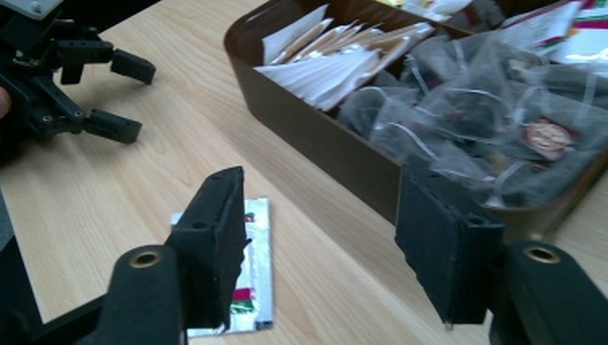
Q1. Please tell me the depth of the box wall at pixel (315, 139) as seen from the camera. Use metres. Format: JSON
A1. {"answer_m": 0.230}

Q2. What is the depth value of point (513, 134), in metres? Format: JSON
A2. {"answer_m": 0.186}

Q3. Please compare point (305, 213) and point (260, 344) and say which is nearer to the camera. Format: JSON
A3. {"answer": "point (260, 344)"}

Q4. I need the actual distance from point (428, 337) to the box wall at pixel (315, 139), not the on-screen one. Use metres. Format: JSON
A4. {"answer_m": 0.129}

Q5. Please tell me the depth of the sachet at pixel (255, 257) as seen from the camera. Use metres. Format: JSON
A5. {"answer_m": 0.218}

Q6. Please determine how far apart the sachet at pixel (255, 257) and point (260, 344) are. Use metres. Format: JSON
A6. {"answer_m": 0.050}

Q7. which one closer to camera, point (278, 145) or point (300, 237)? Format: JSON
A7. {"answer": "point (300, 237)"}

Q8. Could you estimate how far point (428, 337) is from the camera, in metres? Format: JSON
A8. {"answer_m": 0.181}

